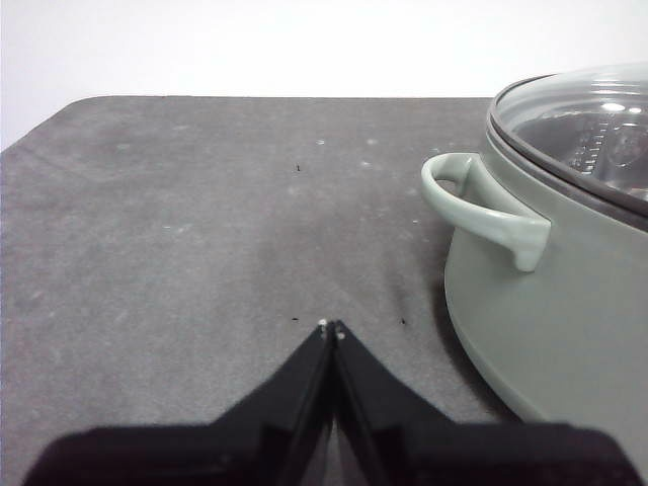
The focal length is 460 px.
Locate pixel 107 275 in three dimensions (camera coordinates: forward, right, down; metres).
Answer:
(0.342, -0.165, 0.024)

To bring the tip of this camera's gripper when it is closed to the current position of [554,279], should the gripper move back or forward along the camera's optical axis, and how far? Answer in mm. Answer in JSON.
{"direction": "forward", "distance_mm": 57}

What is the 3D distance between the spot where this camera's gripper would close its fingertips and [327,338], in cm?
1.7

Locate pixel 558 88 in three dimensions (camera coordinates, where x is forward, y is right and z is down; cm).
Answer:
(28.7, 14.1, -9.6)

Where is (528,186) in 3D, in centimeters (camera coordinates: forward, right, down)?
(19.4, 8.3, -2.4)

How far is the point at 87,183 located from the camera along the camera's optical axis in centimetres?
46.5

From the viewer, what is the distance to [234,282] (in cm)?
33.8

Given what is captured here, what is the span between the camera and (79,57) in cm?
69.2

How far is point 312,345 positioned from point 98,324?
24.0cm

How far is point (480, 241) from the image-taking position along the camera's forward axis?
229 mm

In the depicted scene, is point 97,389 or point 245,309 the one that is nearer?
point 97,389

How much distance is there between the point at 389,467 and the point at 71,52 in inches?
31.64

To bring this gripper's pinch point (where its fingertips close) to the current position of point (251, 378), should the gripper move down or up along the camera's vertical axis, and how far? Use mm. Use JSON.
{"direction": "down", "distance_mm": 51}

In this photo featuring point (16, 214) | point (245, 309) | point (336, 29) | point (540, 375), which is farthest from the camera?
point (336, 29)

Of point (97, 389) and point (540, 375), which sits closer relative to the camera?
point (540, 375)

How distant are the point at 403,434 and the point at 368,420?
0.080 ft

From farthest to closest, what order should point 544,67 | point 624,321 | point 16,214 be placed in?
1. point 544,67
2. point 16,214
3. point 624,321

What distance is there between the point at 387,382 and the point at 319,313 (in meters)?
0.222

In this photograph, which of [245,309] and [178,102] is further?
[178,102]

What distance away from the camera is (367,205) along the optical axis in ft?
1.452

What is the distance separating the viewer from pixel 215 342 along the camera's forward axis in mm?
289

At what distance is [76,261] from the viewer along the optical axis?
35.5 centimetres

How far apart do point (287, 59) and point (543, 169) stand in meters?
0.603

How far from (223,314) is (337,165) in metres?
0.260

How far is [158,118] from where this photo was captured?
63.6 cm

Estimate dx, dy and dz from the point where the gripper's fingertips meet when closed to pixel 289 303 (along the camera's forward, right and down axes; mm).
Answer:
(189, -30, 15)

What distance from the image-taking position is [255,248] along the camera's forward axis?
37.7cm
